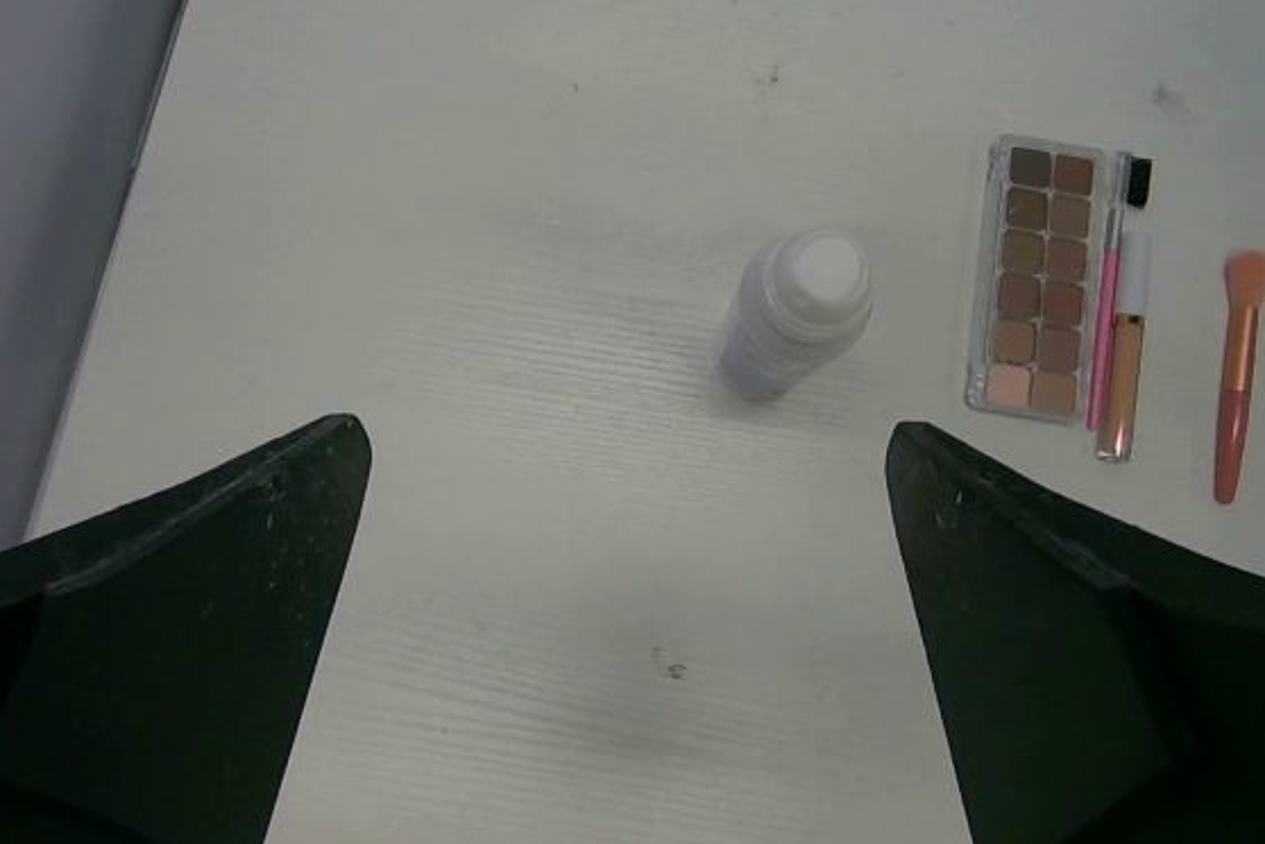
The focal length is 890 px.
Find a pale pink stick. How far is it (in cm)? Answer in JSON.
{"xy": [1109, 257], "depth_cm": 41.0}
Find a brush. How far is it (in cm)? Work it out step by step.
Pixel: (1250, 268)
Opposite edges: (1237, 492), (1252, 252)
Size in the image = sqrt((1252 - 1237)**2 + (492 - 252)**2) = 240 px
Actual size ~ 11.2 cm
Distance from the camera = focal length * actual size / size in the image = 890 * 11.2 / 240 = 41.5 cm
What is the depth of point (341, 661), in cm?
37.3
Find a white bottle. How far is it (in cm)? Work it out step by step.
Pixel: (801, 307)
Opposite edges: (754, 260), (824, 361)
Size in the image = sqrt((824 - 754)**2 + (361 - 260)**2) = 123 px
Actual size ~ 3.8 cm
Distance from the camera = focal length * actual size / size in the image = 890 * 3.8 / 123 = 27.5 cm
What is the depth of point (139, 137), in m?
0.424
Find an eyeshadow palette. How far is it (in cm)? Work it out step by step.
Pixel: (1048, 189)
Opposite edges: (1019, 414), (1057, 144)
Size in the image = sqrt((1057 - 1019)**2 + (414 - 144)**2) = 273 px
Actual size ~ 13.1 cm
Distance from the camera = focal length * actual size / size in the image = 890 * 13.1 / 273 = 42.7 cm
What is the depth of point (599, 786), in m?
0.367
